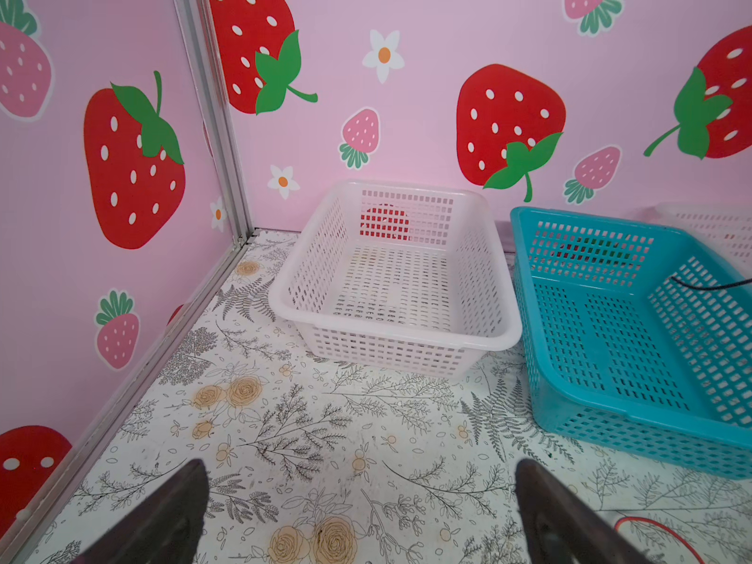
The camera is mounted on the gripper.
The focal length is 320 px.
Q: To reach the teal basket @ <677, 374> from the image centre, should the gripper move away from or towards the image's left edge?
A: Away from.
Q: To tow the teal basket @ <677, 374> toward the nearer side edge of the picture, do you pull it right?
A: Yes.
